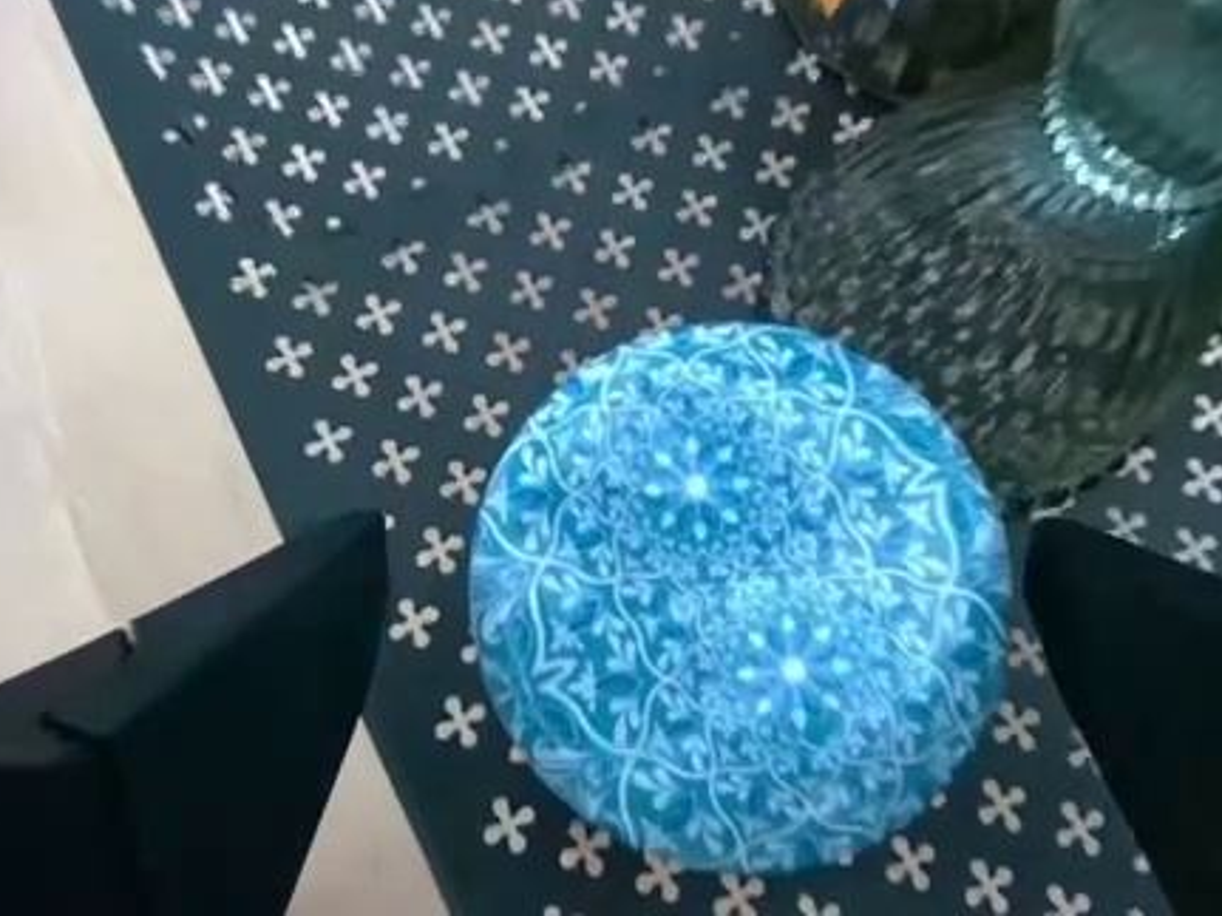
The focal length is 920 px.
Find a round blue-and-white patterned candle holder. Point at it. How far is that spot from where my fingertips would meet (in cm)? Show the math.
Where the fingertips would meet: at (719, 558), depth ≈ 10.9 cm
Round blue-and-white patterned candle holder: at (738, 548), depth ≈ 10.4 cm
Forward = object depth - fingertip depth = 10.4 - 10.9 = -0.5 cm
Right of the fingertips ≈ 0.2 cm
Down from the fingertips ≈ -0.2 cm
Total distance = sqrt(forward^2 + right^2 + down^2) = sqrt((-0.5)^2 + 0.2^2 + (-0.2)^2) = 0.6 cm
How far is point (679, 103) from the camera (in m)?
0.165
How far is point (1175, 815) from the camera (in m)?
0.082
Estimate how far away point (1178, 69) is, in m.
0.073
